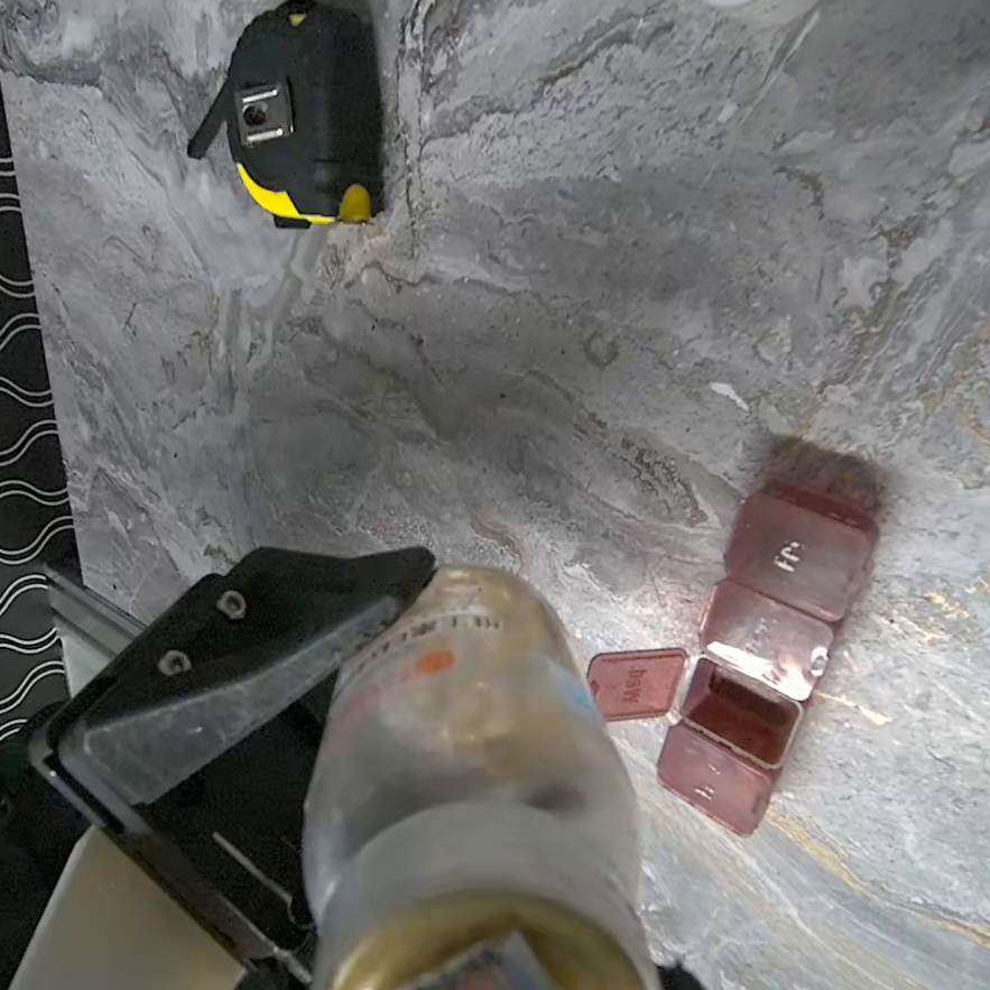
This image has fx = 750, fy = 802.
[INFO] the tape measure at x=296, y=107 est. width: 7.1 cm
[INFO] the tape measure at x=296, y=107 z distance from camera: 29.6 cm
